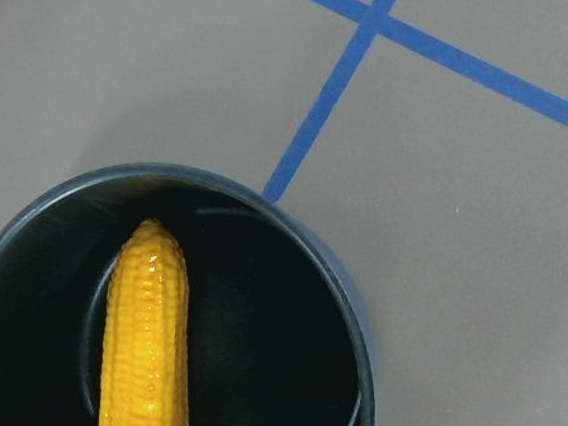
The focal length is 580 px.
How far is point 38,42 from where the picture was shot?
13.19 inches

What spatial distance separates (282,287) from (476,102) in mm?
129

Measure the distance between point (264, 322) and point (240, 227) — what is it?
0.050 m

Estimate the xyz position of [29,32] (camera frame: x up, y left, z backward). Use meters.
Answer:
(0.104, 0.147, -0.337)

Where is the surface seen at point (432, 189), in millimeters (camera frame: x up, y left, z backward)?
(11, -71, -283)

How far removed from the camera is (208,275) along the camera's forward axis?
0.301 meters

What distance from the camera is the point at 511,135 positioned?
27.7 cm

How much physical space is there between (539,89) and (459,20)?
0.163 ft

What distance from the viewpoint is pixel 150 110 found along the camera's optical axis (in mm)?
317

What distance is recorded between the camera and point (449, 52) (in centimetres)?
28.5

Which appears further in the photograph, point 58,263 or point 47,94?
point 47,94

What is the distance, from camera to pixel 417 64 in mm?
288

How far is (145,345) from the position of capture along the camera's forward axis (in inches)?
10.46

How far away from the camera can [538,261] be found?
27.1cm

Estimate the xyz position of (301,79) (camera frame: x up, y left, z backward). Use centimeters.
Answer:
(6.8, -0.9, -30.0)

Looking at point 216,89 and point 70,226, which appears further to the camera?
point 216,89

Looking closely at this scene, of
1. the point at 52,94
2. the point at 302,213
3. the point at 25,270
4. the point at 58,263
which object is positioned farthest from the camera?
the point at 52,94

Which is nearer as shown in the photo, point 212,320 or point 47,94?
point 212,320

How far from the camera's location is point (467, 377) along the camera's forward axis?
27.4cm

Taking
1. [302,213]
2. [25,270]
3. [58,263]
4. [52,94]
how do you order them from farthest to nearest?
[52,94] > [302,213] > [58,263] > [25,270]

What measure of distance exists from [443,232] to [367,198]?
40 mm

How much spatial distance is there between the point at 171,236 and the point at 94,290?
0.057 metres

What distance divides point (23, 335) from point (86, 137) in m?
0.115
